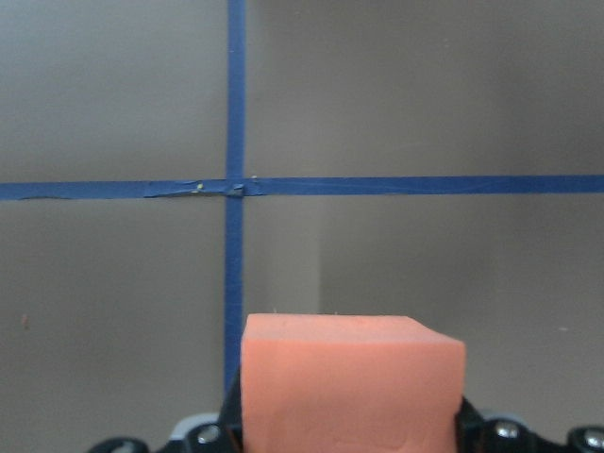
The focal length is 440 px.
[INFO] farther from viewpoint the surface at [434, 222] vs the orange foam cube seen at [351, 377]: the surface at [434, 222]
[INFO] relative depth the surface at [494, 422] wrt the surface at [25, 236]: -13.3 centimetres
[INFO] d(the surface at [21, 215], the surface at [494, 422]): 25.1 centimetres
